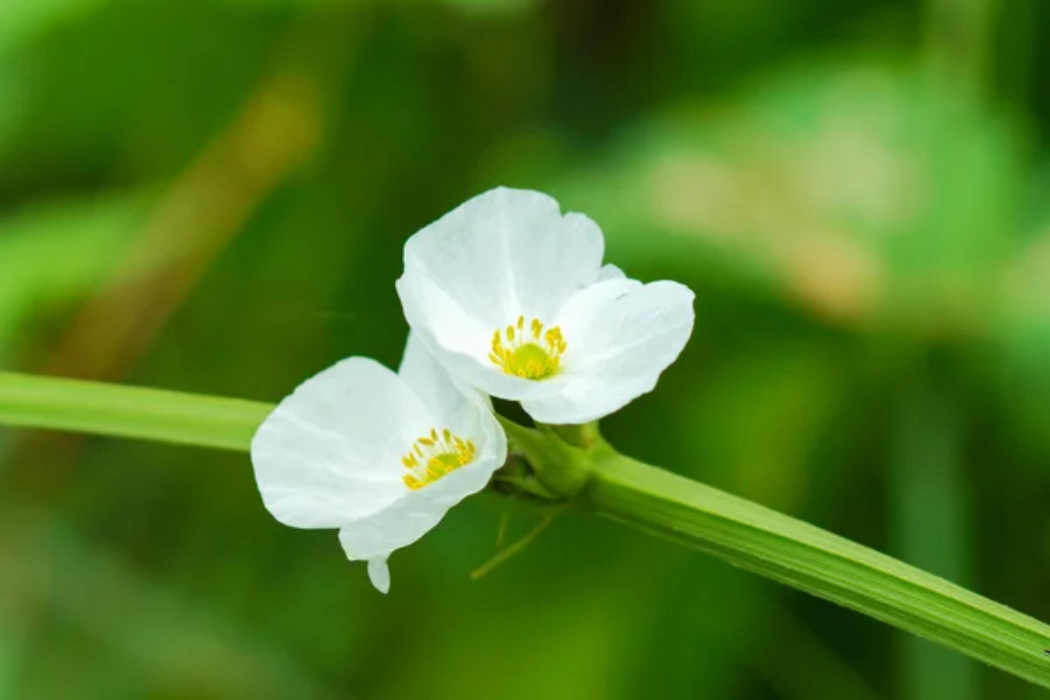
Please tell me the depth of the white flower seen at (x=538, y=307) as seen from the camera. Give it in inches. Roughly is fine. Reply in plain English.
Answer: That's 7 inches.
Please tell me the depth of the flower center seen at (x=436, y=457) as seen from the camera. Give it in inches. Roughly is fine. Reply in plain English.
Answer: That's 7 inches.
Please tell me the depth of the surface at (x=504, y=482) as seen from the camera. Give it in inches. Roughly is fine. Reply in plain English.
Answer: That's 7 inches.
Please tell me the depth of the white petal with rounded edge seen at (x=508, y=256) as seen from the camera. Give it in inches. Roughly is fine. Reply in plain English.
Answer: That's 7 inches.
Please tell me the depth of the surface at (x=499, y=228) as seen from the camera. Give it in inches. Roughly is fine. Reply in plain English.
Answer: That's 7 inches.
